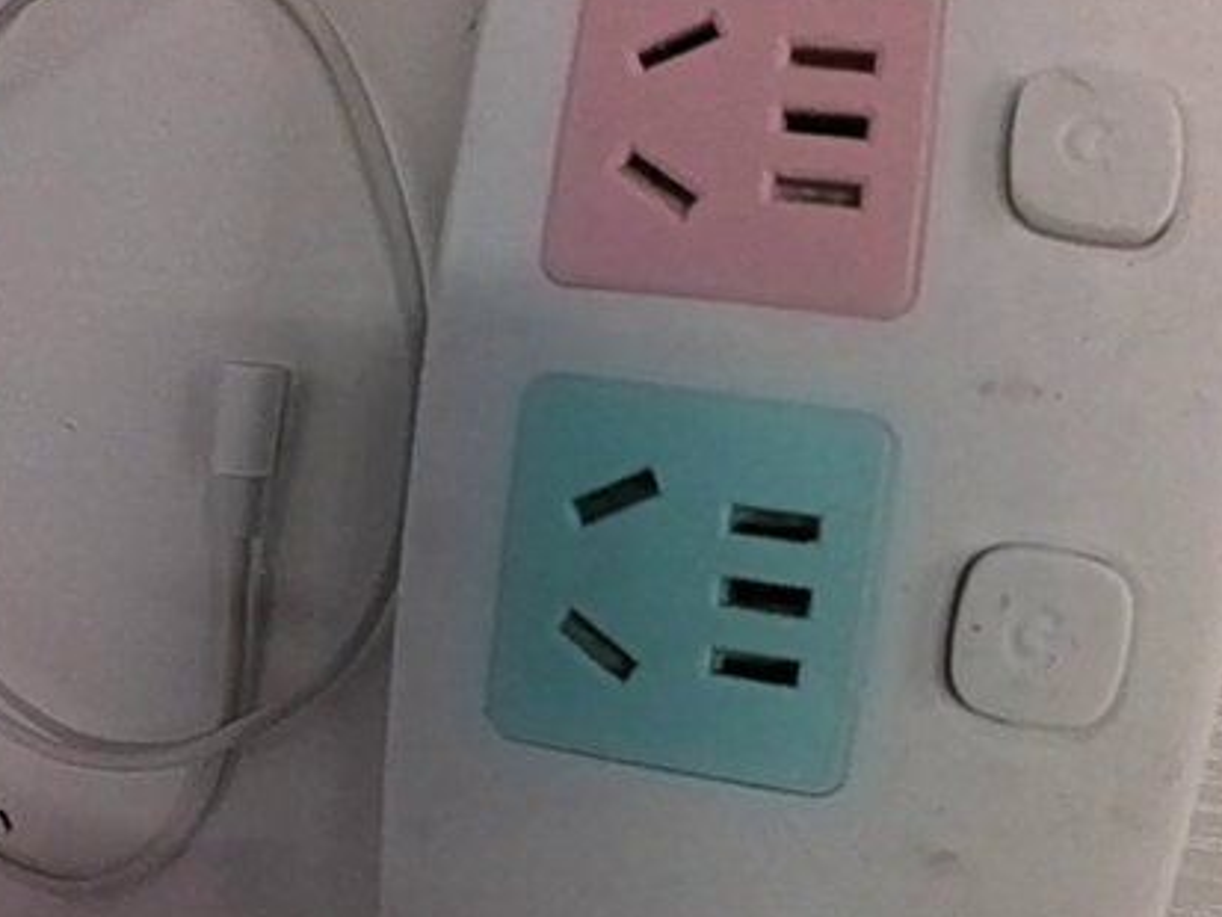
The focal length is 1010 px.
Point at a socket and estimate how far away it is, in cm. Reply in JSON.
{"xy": [690, 593], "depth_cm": 8.4}
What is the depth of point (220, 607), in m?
0.13
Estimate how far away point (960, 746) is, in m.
0.08
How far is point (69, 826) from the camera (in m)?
0.14
